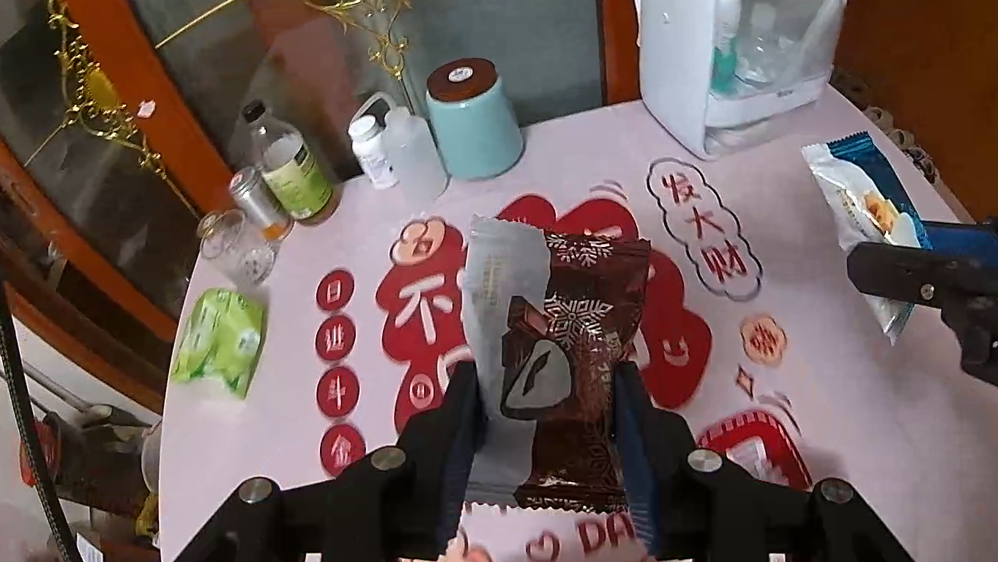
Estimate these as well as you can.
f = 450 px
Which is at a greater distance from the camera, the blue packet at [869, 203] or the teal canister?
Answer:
teal canister
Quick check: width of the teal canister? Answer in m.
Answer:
0.097
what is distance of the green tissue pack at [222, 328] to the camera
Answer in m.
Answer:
0.443
